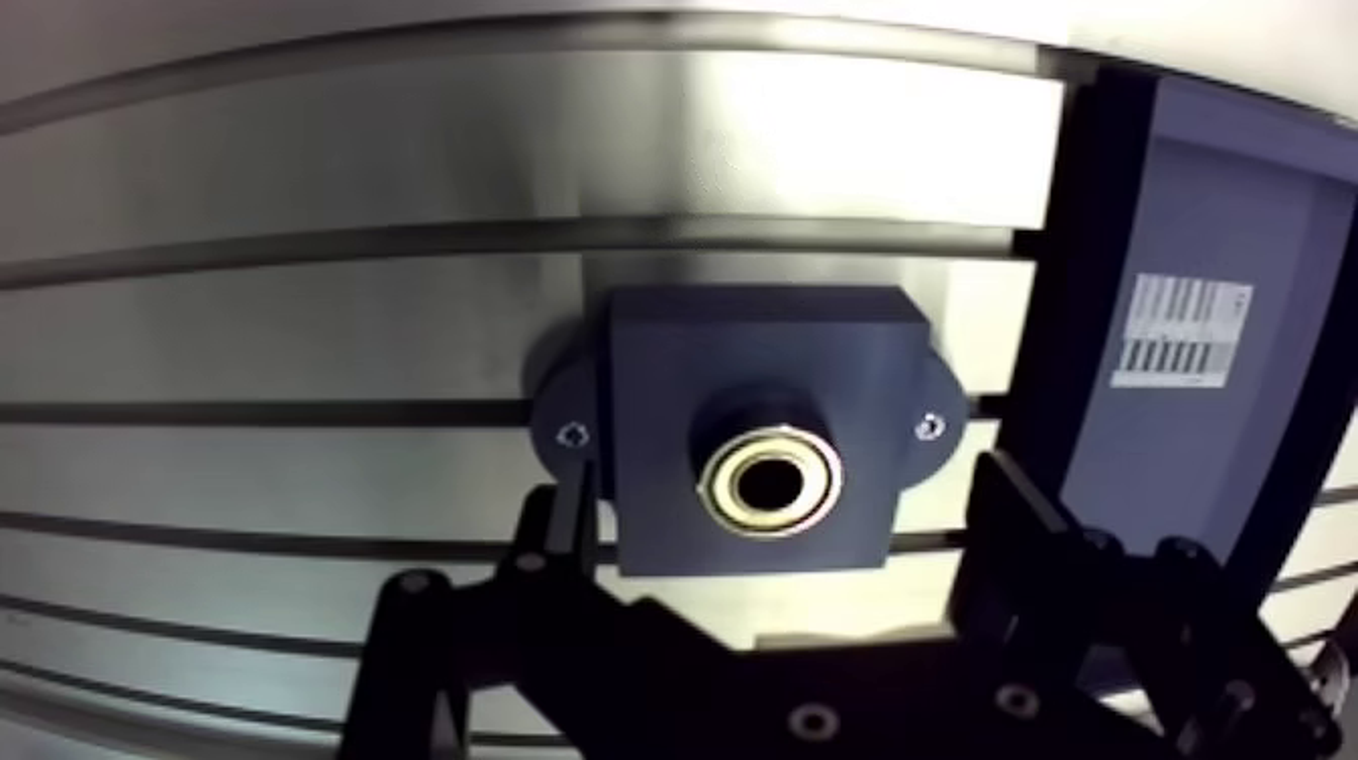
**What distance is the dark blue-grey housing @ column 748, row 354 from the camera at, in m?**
approximately 0.175 m

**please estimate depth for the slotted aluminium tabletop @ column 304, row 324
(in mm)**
approximately 196 mm

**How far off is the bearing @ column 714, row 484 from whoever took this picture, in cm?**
approximately 18.3 cm

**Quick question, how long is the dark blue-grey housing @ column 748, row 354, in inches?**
approximately 4.6 in

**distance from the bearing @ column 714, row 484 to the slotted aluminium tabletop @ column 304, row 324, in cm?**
approximately 11.7 cm

